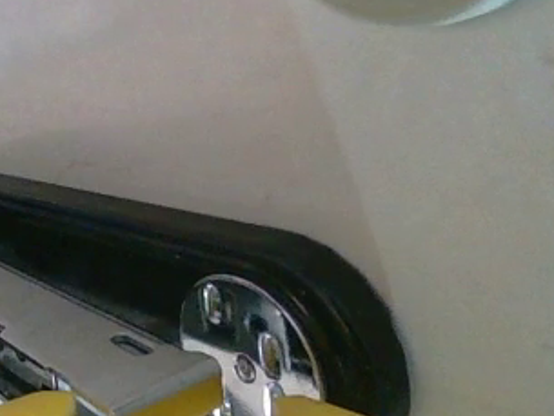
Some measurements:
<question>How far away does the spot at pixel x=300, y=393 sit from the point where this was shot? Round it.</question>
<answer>10cm</answer>
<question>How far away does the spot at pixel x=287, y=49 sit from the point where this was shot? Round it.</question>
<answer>9cm</answer>
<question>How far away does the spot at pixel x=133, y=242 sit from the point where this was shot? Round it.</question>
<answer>12cm</answer>
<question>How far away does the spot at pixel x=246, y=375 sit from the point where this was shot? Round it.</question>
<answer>11cm</answer>
